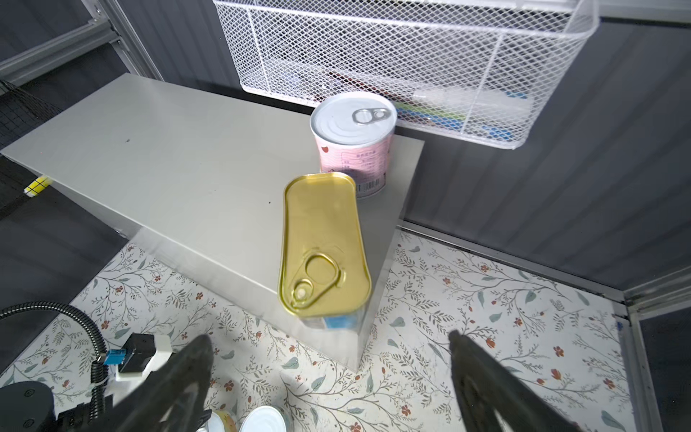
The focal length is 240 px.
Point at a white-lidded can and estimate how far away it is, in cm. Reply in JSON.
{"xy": [353, 119], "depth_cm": 21.2}
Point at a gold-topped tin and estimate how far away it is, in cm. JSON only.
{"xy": [325, 282], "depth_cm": 14.3}
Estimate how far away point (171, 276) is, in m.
0.596
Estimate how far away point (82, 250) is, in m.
0.619
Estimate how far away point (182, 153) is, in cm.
30.0
